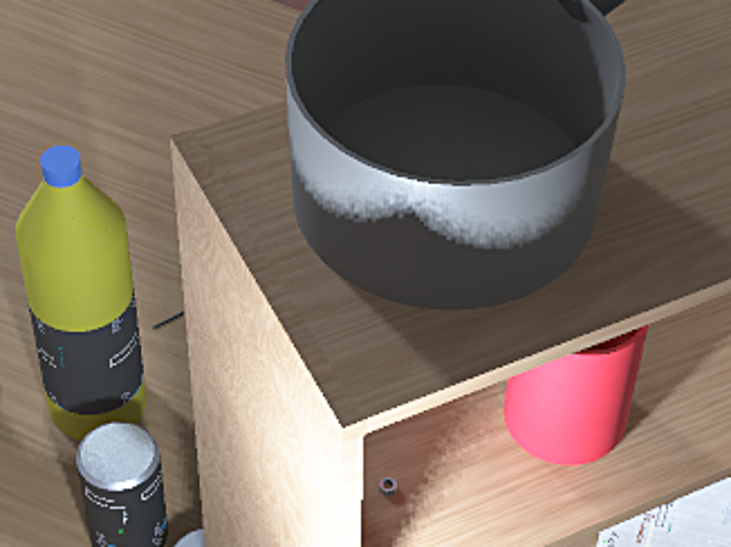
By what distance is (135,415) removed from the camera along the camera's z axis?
161.7cm

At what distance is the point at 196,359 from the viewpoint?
3.754 ft

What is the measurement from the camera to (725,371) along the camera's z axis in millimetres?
1164

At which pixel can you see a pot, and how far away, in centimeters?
[476,106], 102.7 centimeters

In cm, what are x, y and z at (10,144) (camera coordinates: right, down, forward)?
(-35.8, -13.0, 184.7)

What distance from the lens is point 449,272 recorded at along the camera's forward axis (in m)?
0.91

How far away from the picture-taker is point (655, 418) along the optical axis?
1.14m

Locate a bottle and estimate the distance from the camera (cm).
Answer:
(81,299), 146.5 cm

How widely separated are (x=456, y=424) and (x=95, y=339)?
1.536 feet

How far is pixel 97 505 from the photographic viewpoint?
57.62 inches

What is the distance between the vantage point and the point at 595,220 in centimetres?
96.9

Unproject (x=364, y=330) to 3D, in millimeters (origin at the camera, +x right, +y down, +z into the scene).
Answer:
(-1, 29, 926)

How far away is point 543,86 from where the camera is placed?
1.01 meters

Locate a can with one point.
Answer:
[122, 494]
